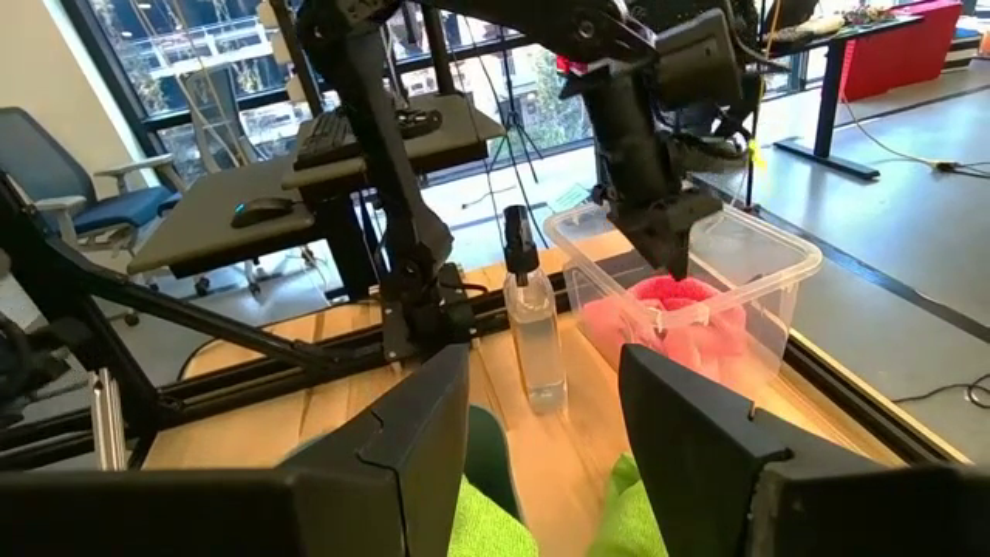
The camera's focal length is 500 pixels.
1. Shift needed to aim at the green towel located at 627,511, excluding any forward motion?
right 0.088 m; down 0.264 m
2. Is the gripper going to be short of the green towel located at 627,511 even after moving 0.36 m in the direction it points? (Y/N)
N
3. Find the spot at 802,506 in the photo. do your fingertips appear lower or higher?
higher
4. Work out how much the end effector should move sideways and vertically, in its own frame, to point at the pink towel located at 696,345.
right 0.167 m; down 0.166 m
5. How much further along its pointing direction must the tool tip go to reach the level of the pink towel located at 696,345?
about 0.317 m
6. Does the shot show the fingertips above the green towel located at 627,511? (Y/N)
Y
